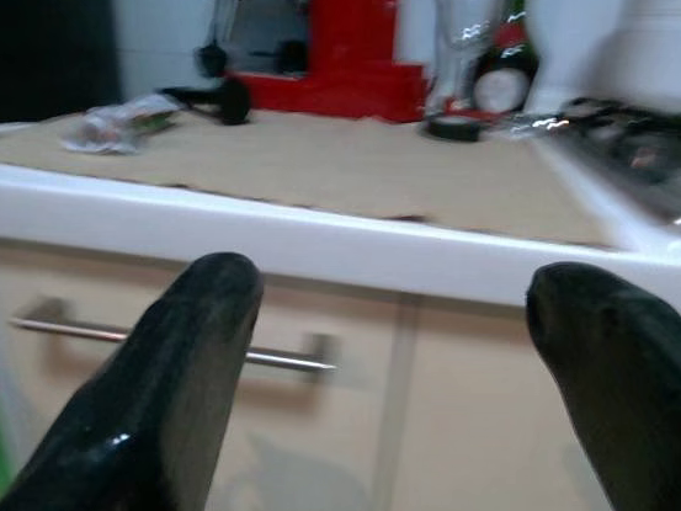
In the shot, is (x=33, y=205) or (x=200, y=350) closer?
(x=200, y=350)

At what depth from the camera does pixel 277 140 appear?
0.446 meters

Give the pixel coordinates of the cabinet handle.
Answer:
(283,358)

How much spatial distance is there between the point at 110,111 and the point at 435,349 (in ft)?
0.961

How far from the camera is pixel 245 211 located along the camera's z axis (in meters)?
0.277

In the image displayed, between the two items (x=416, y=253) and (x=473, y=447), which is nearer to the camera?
(x=416, y=253)

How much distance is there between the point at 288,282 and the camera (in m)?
0.296

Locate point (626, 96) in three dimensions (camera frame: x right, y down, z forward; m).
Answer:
(0.345, -0.192, 0.582)

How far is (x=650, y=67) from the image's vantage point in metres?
0.546

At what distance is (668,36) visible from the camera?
0.528m

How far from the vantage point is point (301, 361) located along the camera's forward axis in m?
0.297

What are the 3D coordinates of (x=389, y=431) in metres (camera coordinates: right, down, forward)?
(0.033, 0.118, 0.336)

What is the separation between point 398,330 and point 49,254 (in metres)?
0.222

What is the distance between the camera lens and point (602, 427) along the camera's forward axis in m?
0.078

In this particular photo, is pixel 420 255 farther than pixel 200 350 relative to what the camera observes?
Yes

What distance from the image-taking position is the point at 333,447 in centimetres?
34.9

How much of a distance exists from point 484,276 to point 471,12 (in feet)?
1.636

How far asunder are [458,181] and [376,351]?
0.139m
